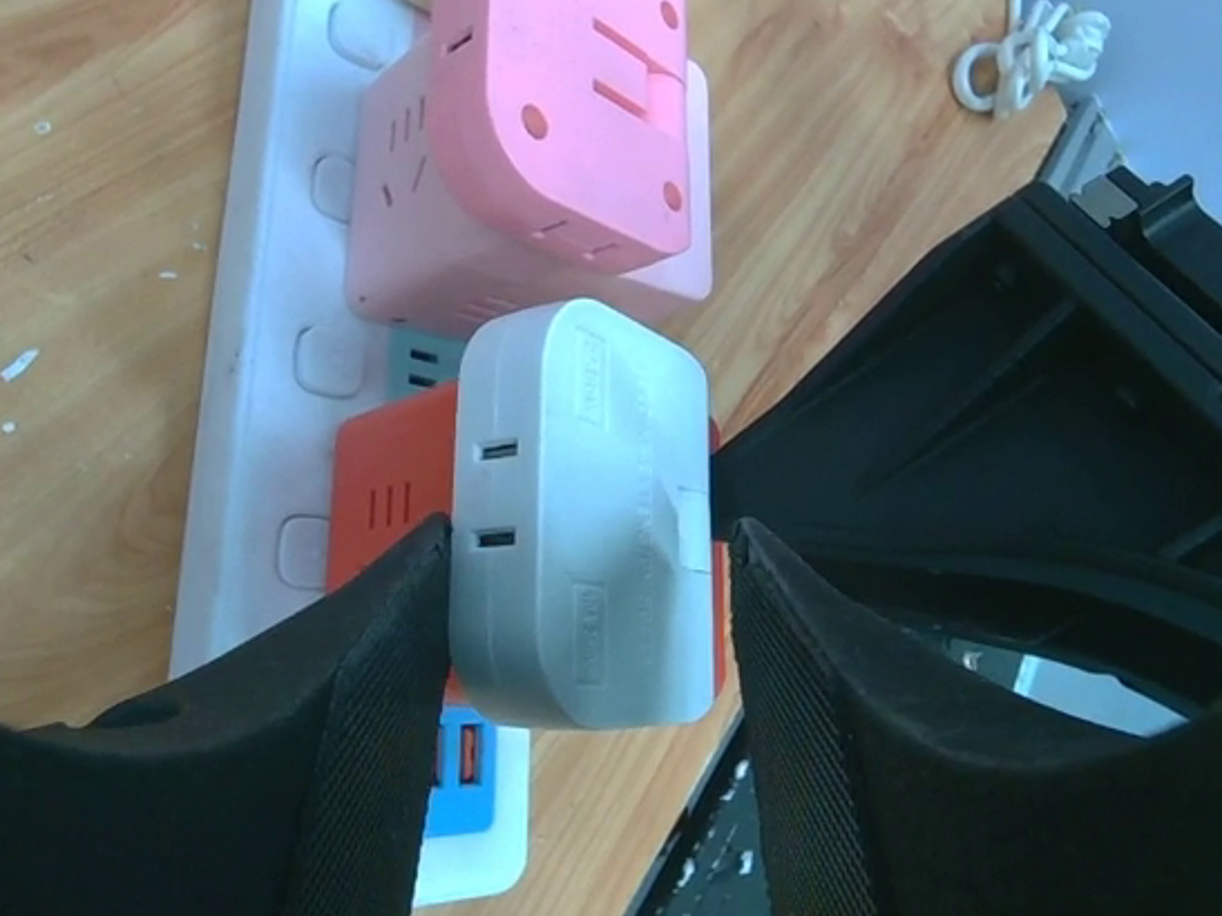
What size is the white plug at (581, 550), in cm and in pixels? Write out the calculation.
True size: about 6.2 cm
Opposite edges: (581, 300), (581, 727)
Size in the image = 727 - 300 = 427 px
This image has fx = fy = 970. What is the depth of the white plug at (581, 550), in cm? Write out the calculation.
Depth = focal length * true size / size in the image = 970 * 6.2 / 427 = 14.1 cm
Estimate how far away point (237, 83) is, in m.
0.24
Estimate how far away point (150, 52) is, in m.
0.23
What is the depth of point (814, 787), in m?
0.08
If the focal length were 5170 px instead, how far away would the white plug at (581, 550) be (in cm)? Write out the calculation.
Depth = focal length * true size / size in the image = 5170 * 6.2 / 427 = 75.1 cm
